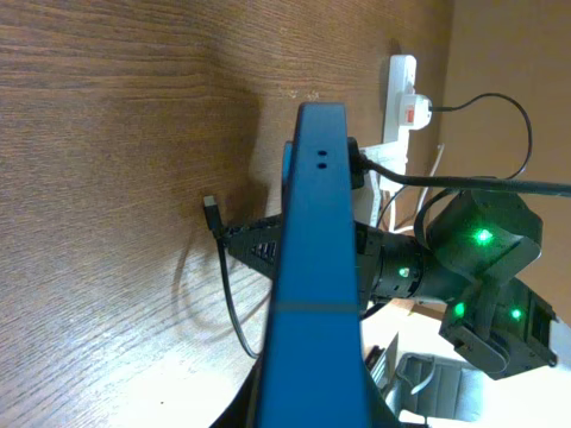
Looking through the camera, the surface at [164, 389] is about 29.3 centimetres away.
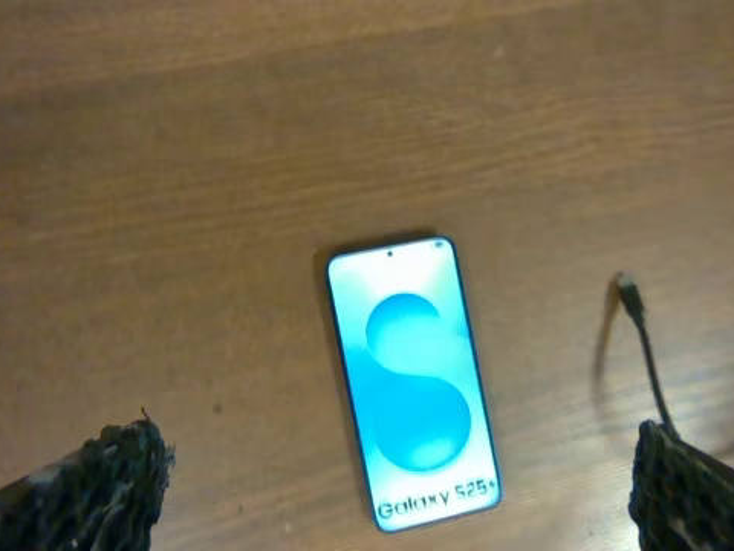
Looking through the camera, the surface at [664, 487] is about 8.3 centimetres away.
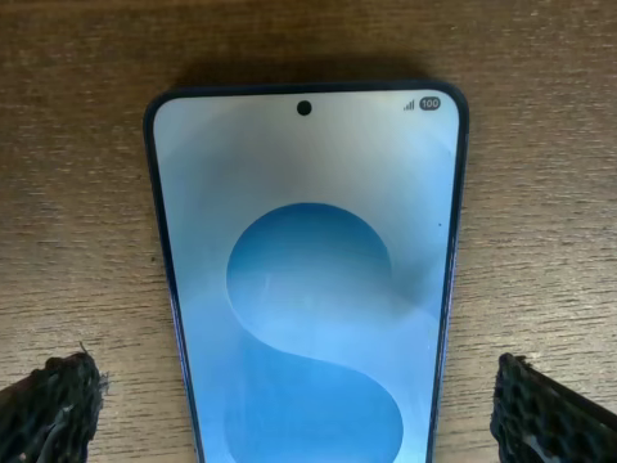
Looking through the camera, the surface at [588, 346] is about 13.1 centimetres away.
